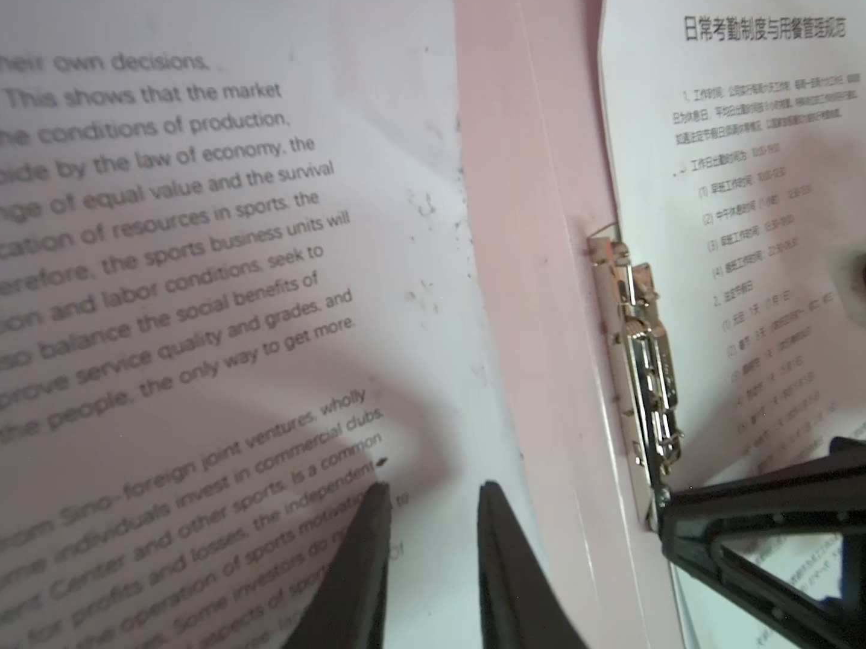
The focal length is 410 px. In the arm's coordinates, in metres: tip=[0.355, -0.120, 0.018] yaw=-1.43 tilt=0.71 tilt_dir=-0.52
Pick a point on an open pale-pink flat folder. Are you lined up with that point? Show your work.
Open pale-pink flat folder: pixel (534, 208)
Spot straight below the gripper: (407, 500)
Offset right in the image: about 0.039 m
Offset up in the image: about 0.073 m
Image right, in the arm's axes = (cos(yaw), sin(yaw)) = (cos(-1.43), sin(-1.43)) = (0.140, -0.990)
Image up, in the arm's axes = (-sin(yaw), cos(yaw)) = (0.990, 0.140)
Move = offset right * image right + offset up * image up = 0.039 * (0.140, -0.990) + 0.073 * (0.990, 0.140) = (0.078, -0.028) m
Target = tip + move = (0.355, -0.120) + (0.078, -0.028) = (0.433, -0.148) m
Distance to move = sqrt(0.078^2 + (-0.028)^2) = 0.083 m
Lined up (within 0.02 m)? 0.083 >= 0.02, so no
